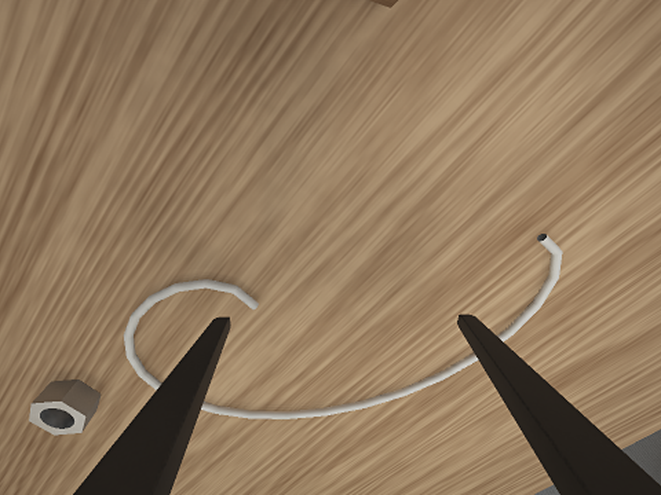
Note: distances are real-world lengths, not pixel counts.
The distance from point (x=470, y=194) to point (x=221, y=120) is 0.104 m.
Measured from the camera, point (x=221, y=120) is 0.111 m away.
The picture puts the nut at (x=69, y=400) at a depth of 0.153 m.
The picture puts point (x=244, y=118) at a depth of 0.111 m.
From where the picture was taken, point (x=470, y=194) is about 0.131 m away.
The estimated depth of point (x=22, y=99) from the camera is 0.103 m.
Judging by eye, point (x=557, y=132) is 0.122 m from the camera.
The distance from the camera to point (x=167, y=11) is 0.096 m.
